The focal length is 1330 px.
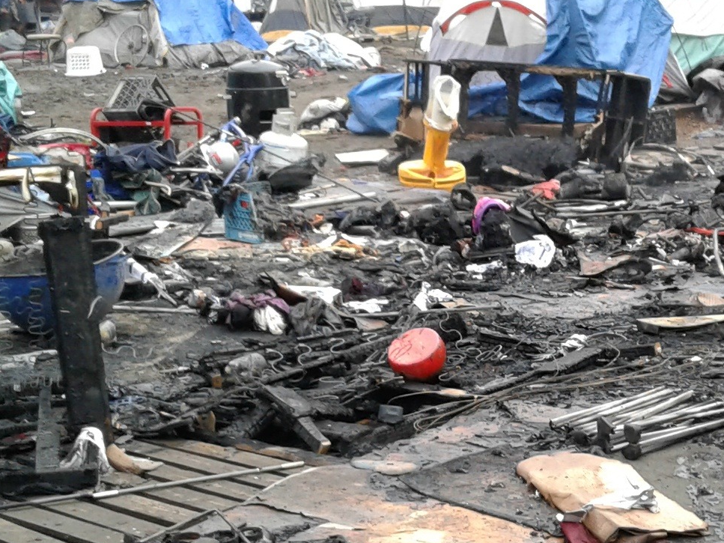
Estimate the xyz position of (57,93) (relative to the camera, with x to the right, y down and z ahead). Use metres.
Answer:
(-4.62, -2.71, 21.19)

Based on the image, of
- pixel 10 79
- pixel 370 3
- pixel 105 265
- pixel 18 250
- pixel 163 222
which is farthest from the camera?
pixel 370 3

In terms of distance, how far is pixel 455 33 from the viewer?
1611 cm

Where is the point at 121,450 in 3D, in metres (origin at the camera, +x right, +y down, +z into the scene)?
(-1.06, 0.80, 6.04)

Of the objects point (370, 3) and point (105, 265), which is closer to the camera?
point (105, 265)

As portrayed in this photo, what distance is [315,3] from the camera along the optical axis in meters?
30.4

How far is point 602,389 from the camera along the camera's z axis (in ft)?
22.0

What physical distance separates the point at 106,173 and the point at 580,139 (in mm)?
5188

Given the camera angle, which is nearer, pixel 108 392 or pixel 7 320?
pixel 108 392

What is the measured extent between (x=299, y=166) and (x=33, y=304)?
518 centimetres

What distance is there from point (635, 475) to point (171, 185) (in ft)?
25.0

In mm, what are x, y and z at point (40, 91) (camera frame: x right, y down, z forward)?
(-4928, -2763, 21480)

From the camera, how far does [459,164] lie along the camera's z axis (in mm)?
13448

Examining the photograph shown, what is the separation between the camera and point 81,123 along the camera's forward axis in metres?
17.9

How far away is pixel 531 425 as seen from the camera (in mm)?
6165

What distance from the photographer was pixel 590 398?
6.55m

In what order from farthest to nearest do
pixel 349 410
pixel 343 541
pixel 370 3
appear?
pixel 370 3, pixel 349 410, pixel 343 541

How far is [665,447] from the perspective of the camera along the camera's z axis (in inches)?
225

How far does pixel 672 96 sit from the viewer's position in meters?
18.8

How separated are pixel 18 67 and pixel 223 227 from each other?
14.9 metres

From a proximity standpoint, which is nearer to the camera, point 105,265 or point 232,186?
point 105,265

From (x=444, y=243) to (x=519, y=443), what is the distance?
4867mm

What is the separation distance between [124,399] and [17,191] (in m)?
3.58
